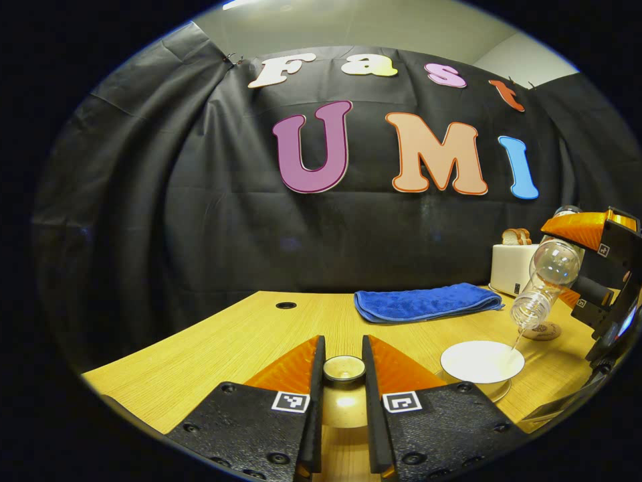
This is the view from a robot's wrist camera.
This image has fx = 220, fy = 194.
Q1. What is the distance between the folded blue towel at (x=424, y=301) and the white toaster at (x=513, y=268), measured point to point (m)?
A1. Close to 0.288 metres.

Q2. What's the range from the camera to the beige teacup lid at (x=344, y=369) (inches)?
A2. Estimated at 4.2 inches.

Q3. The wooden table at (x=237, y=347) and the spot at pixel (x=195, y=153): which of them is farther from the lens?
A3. The farther one is the spot at pixel (x=195, y=153).

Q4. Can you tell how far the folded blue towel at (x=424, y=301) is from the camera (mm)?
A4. Its depth is about 410 millimetres.

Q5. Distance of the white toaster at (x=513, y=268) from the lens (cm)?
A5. The depth is 38.8 centimetres.

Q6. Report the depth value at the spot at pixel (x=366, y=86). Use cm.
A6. Roughly 58.6 centimetres.

